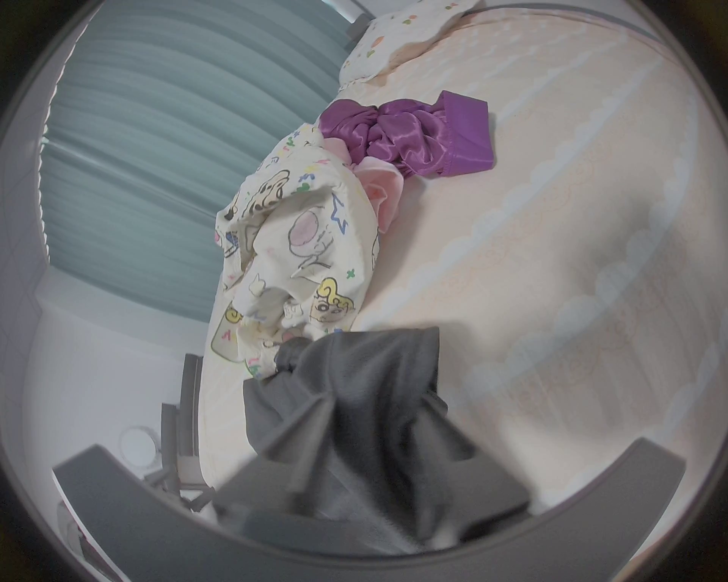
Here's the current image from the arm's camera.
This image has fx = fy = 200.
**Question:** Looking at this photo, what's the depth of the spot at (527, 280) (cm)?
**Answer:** Its depth is about 8.8 cm.

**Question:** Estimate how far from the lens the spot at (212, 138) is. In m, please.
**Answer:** I'd say 0.901 m.

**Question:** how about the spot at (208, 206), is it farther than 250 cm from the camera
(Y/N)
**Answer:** N

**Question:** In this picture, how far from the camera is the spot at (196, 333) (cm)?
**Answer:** That's 206.2 cm.

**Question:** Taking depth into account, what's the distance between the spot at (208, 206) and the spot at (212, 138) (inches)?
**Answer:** 21.0 in or so.

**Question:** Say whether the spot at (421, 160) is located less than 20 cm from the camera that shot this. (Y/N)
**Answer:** Y

